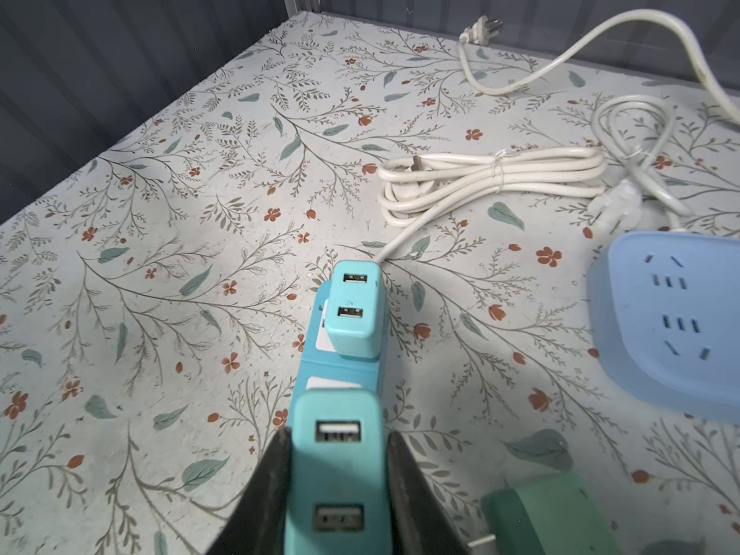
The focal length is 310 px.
Tell me how much more distant the surface at (151,289) is than the surface at (128,414).
[a] 2 inches [b] 10 inches [c] 21 inches [d] 4 inches
a
Camera distance of the surface at (381,246)?
[a] 1 inch [b] 3 inches [c] 5 inches [d] 10 inches
d
Tell me the distance from the viewpoint to the surface at (274,220).
[a] 8 inches [b] 11 inches [c] 3 inches [d] 5 inches
b
What's the distance from my viewpoint to the surface at (302,255)?
[a] 26 inches [b] 11 inches [c] 7 inches [d] 16 inches
b
